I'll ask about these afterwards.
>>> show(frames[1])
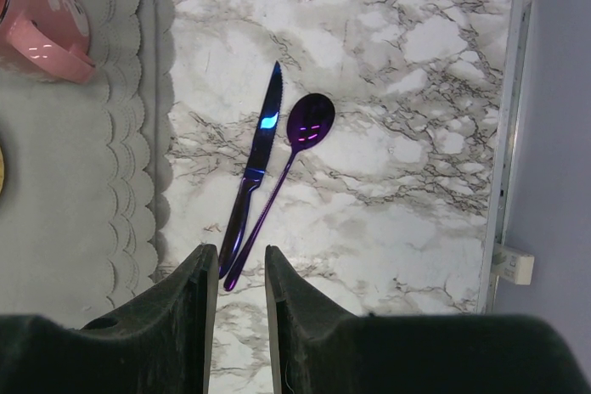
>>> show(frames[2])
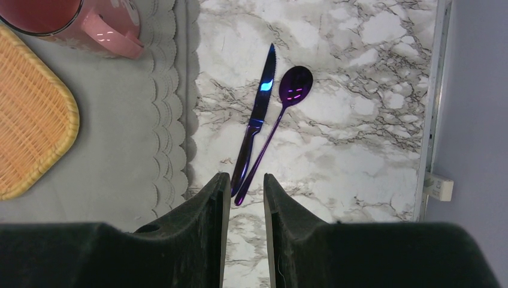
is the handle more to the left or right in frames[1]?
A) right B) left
B
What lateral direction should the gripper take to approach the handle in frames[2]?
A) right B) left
B
